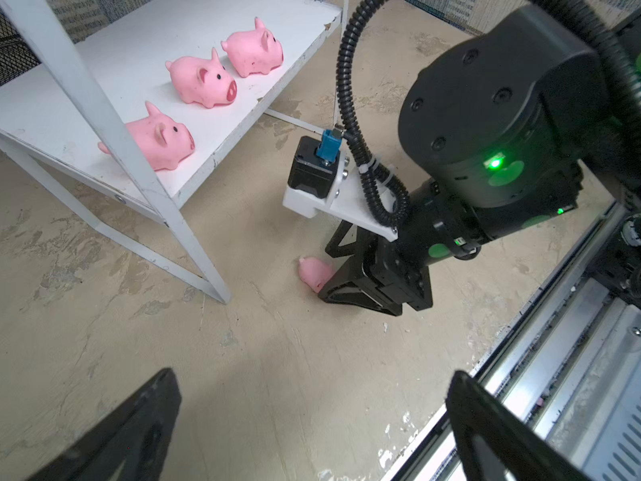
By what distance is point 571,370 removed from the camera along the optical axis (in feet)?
0.941

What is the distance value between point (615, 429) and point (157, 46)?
544 mm

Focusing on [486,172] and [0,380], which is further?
[0,380]

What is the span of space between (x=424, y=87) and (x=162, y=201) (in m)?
0.154

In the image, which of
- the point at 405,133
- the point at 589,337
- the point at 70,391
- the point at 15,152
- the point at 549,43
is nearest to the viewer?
the point at 549,43

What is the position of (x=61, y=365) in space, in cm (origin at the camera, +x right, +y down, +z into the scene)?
(-25.9, 11.7, 26.8)

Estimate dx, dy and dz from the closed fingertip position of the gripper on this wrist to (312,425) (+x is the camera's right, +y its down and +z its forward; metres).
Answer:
(-0.005, 0.111, 0.159)

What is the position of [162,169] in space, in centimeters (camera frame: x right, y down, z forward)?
(-10.4, -4.4, 17.5)

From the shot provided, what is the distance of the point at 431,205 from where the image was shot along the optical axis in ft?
0.630

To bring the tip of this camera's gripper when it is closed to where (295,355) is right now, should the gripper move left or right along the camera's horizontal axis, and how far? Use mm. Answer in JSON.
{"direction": "left", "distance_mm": 24}

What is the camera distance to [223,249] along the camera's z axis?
33.3 centimetres

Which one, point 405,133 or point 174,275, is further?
point 174,275

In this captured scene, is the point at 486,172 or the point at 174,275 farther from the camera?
the point at 174,275

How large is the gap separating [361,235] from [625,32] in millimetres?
170

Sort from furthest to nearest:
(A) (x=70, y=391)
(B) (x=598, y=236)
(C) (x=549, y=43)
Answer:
1. (B) (x=598, y=236)
2. (A) (x=70, y=391)
3. (C) (x=549, y=43)

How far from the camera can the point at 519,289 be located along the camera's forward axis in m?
0.324

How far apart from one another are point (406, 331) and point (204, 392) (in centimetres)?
21.2

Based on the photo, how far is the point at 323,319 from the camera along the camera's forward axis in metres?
0.298

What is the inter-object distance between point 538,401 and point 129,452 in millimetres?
350

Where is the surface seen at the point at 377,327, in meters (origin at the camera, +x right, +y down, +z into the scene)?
(0.062, 0.088, 0.296)

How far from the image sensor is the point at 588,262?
1.134ft

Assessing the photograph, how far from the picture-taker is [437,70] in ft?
0.426

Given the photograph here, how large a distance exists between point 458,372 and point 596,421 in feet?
0.957

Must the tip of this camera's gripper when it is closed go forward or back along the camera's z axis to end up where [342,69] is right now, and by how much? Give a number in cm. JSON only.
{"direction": "forward", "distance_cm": 4.0}

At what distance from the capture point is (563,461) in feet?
0.211

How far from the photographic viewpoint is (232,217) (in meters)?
0.354

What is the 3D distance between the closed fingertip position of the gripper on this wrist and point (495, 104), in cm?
12.4
